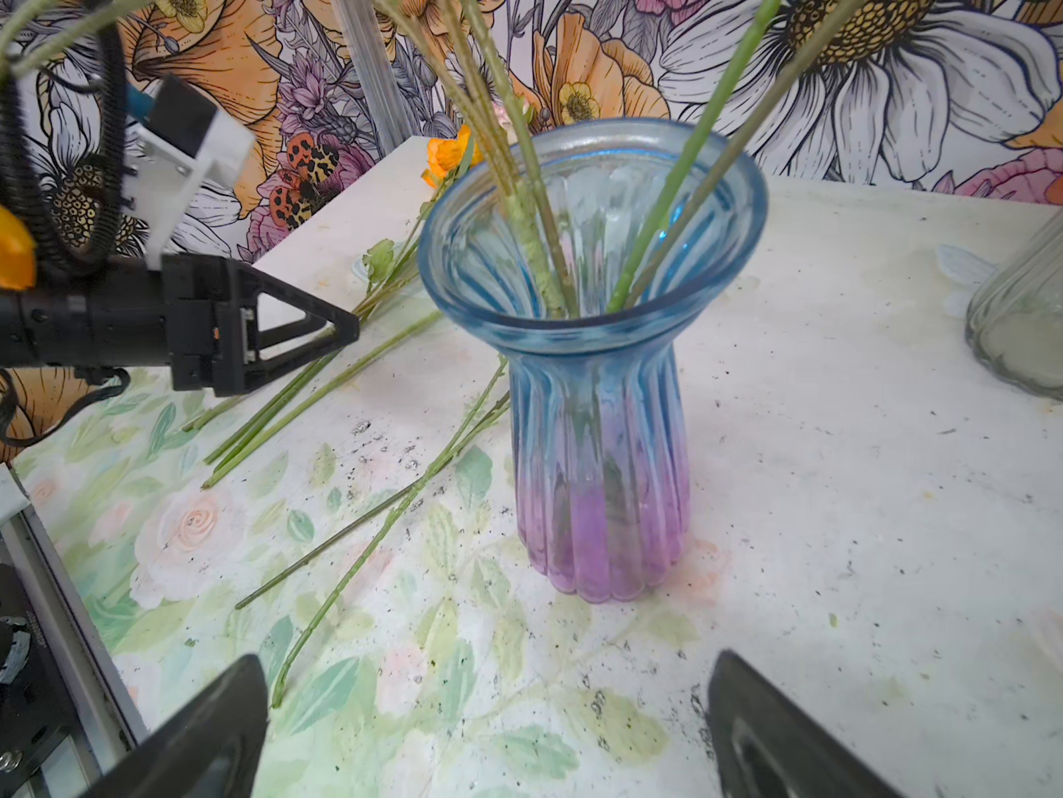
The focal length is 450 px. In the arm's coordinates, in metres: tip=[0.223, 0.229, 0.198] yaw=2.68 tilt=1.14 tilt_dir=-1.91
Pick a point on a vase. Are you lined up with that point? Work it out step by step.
Vase: pixel (598, 419)
Spot straight below the gripper: (566, 745)
Offset right in the picture ≈ 0.036 m
Offset up in the picture ≈ 0.082 m
Picture right, in the arm's axes = (cos(yaw), sin(yaw)) = (cos(2.68), sin(2.68)) = (-0.895, 0.445)
Picture up, in the arm's axes = (-sin(yaw), cos(yaw)) = (-0.445, -0.895)
Move = offset right × picture right + offset up × picture up = 0.036 × (-0.895, 0.445) + 0.082 × (-0.445, -0.895) = (-0.069, -0.057) m
Goal = tip + move = (0.223, 0.229) + (-0.069, -0.057) = (0.154, 0.172) m
Length of the move = √((-0.069)² + (-0.057)²) = 0.089 m
Lined up (within 0.02 m)? 0.089 ≥ 0.02, so no
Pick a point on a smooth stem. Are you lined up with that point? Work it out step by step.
Smooth stem: pixel (687, 153)
Spot straight below the gripper: (566, 745)
Offset right in the picture ≈ 0.072 m
Offset up in the picture ≈ 0.125 m
Picture right, in the arm's axes = (cos(yaw), sin(yaw)) = (cos(2.68), sin(2.68)) = (-0.895, 0.445)
Picture up, in the arm's axes = (-sin(yaw), cos(yaw)) = (-0.445, -0.895)
Move = offset right × picture right + offset up × picture up = 0.072 × (-0.895, 0.445) + 0.125 × (-0.445, -0.895) = (-0.120, -0.080) m
Goal = tip + move = (0.223, 0.229) + (-0.120, -0.080) = (0.103, 0.149) m
Length of the move = √((-0.120)² + (-0.080)²) = 0.144 m
Lined up (within 0.02 m)? 0.144 ≥ 0.02, so no
